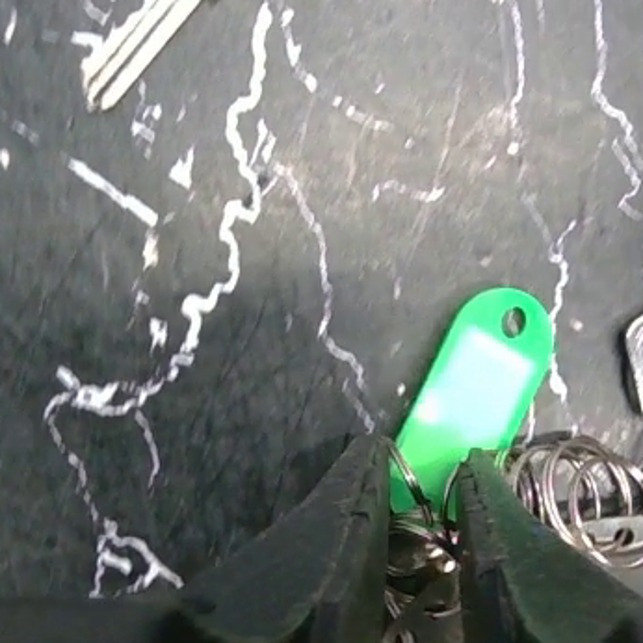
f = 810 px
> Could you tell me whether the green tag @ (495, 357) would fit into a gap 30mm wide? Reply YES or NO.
YES
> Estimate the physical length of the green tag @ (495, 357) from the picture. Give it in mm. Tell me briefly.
42mm or so.
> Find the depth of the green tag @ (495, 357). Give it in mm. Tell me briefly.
Somewhere near 148mm.
